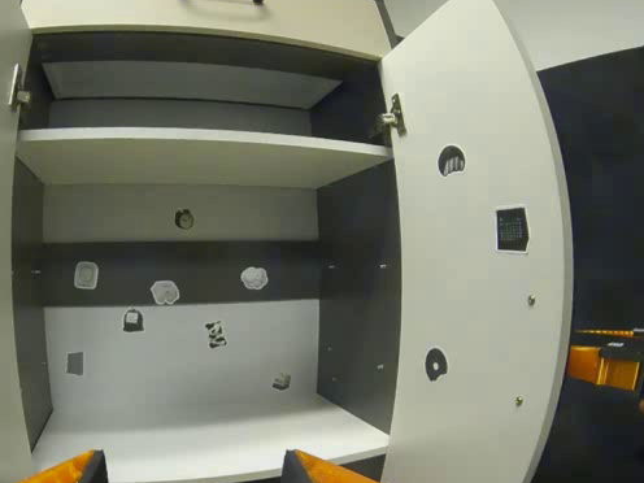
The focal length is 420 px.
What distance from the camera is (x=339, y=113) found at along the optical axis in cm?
69.2

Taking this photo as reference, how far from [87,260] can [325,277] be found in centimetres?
42.6

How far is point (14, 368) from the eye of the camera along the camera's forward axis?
12.30 inches

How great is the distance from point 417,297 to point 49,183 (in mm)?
594

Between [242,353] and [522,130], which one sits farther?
[242,353]

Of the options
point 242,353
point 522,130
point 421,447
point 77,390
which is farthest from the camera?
point 242,353

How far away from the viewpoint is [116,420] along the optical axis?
540 mm

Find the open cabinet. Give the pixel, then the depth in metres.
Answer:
[204, 438], 0.516 metres

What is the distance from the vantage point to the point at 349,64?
58.2 cm

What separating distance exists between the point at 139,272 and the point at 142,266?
0.43 inches

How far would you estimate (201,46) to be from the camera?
49.0cm

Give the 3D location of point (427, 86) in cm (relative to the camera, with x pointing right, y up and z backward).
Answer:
(14.4, 21.7, -48.1)

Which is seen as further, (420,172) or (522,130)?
(420,172)

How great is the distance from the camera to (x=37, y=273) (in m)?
0.510

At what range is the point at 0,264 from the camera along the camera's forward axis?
0.981ft

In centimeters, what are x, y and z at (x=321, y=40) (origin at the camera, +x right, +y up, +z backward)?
(1.9, 31.5, -52.1)

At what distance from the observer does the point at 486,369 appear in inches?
15.29

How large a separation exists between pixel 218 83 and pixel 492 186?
1.549ft
